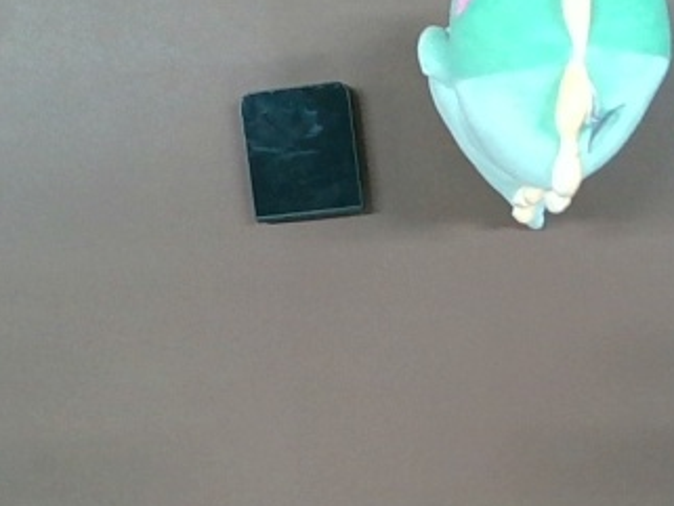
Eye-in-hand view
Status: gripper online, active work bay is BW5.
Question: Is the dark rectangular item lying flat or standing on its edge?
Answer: It is lying flat.

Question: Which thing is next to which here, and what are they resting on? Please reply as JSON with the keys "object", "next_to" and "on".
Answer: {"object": "dark rectangular object", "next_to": "teal and green figure", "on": "brownish-grey surface"}

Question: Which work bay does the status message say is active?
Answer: The active work bay is BW5.

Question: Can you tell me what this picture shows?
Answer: A dark rectangular object and part of a pale teal and green figure with a cream-coloured strand sit on a plain brownish-grey surface.

Question: Tell which is farther away: the point at (517, 61) or the point at (82, 225).
Answer: the point at (82, 225)

Question: Distance, the point at (534, 360) to the point at (303, 156)? A rough figure will do.
Answer: around 21 cm

